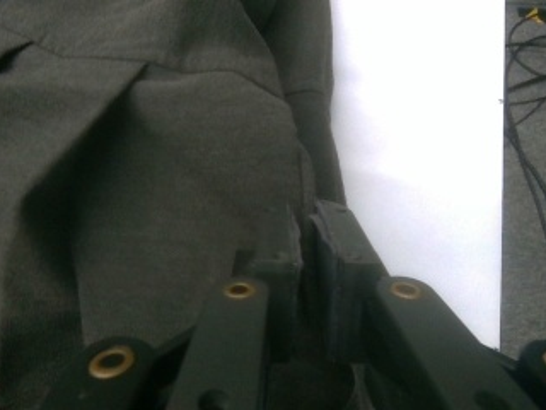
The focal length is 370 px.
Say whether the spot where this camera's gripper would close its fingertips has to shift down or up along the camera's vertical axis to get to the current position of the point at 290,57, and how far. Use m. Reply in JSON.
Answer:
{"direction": "up", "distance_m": 0.075}

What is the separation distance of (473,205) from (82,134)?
177 mm

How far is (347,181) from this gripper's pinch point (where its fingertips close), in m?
0.085

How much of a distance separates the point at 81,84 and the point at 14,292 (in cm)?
8.7

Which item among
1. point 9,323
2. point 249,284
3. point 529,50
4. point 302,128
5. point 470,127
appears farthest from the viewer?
point 529,50

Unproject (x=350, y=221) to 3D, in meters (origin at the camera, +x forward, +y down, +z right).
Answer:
(0.096, 0.004, 0.020)

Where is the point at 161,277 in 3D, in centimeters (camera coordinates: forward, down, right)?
(12.9, 2.5, -3.9)

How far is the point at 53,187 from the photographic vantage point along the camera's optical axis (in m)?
0.141

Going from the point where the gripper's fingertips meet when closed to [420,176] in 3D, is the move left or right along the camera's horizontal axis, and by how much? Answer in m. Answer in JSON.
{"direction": "right", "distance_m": 0.066}

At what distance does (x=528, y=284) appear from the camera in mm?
805

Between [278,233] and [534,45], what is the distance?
4.047 ft

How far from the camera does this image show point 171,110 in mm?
146

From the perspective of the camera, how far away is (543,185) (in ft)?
2.867

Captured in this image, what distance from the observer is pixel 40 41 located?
0.556 ft

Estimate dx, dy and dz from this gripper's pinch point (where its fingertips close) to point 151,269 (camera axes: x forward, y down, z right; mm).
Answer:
(18, 16, -51)

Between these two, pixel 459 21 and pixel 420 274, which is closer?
pixel 420 274

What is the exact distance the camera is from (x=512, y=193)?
0.873m

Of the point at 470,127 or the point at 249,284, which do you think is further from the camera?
the point at 470,127

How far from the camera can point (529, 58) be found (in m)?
0.989

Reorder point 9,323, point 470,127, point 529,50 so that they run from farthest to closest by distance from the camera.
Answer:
point 529,50 > point 470,127 > point 9,323

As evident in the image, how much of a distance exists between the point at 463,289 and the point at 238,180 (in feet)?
0.372

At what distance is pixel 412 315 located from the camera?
63 millimetres

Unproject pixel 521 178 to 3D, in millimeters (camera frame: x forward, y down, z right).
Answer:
(884, -63, 591)

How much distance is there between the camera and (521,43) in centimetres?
100.8

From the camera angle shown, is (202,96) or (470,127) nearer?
(202,96)

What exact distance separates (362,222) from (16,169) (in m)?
0.151
